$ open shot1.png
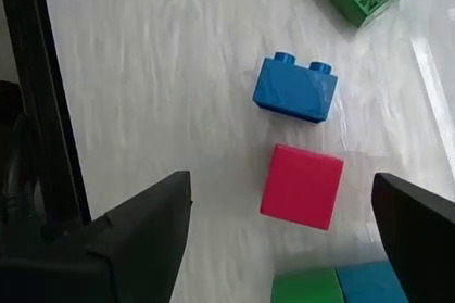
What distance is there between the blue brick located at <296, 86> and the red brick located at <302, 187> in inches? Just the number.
1.6
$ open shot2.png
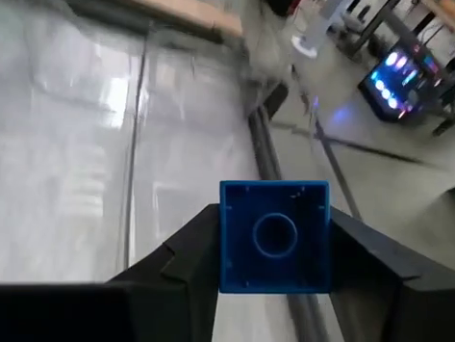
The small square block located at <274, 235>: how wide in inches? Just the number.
1.2
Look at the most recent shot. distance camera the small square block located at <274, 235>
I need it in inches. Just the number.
3.6
